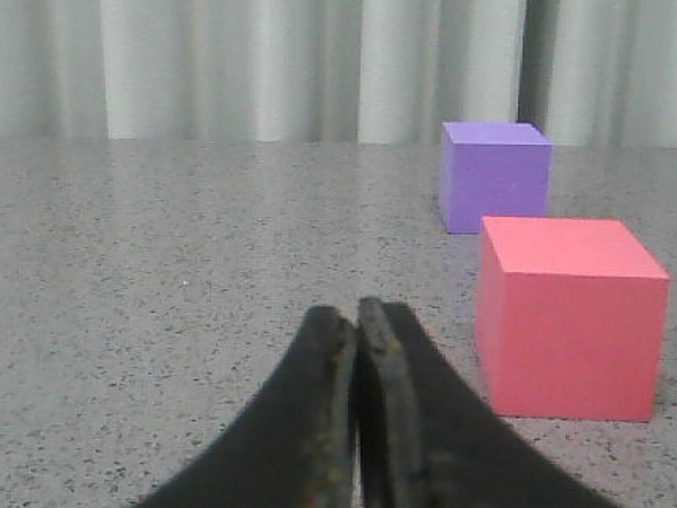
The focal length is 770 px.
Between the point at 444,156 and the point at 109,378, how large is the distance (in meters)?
0.269

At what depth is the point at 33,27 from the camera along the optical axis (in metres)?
0.689

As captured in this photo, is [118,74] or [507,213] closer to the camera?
[507,213]

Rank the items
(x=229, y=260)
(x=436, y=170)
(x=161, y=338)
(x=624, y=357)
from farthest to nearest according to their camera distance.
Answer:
(x=436, y=170), (x=229, y=260), (x=161, y=338), (x=624, y=357)

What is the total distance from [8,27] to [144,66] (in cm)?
12.2

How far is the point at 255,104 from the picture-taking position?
0.703 m

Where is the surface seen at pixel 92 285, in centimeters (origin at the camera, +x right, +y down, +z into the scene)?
(-12.8, 1.6, 40.9)

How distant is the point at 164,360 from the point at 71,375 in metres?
0.037

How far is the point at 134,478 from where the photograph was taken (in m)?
0.268

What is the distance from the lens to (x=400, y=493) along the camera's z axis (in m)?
0.080

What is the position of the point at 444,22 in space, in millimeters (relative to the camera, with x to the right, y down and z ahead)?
(96, -210, 683)

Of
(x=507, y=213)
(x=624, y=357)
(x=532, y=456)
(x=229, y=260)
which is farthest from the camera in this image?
(x=507, y=213)

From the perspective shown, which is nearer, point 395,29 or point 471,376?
point 471,376

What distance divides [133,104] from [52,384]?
0.421 meters

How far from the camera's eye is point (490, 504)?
67 mm

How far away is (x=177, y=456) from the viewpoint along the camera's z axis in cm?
27.8

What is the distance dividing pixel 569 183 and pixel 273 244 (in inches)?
10.10

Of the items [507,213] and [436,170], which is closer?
[507,213]

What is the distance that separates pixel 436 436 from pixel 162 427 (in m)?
0.232

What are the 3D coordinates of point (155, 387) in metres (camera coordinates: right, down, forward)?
(-0.074, 0.053, 0.320)

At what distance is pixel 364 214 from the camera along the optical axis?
20.27 inches

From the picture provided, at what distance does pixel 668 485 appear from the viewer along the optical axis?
267mm

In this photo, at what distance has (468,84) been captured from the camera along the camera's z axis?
697 millimetres
